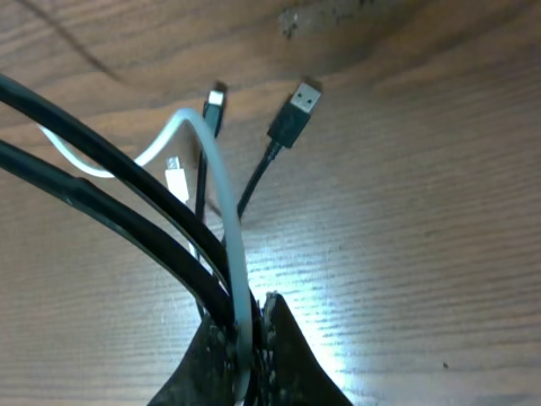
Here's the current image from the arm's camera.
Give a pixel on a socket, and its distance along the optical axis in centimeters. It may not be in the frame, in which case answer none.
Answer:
none
The spot at [67, 206] to the spot at [64, 156], how far, in centimeters? Round it. Reply in plain English.
Answer:
3 cm
What distance is the spot at [371, 47] from the camera at, in centimeters? Round it. Reply in plain English.
Answer:
I'd estimate 19 cm.
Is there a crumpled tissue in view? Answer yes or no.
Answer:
no
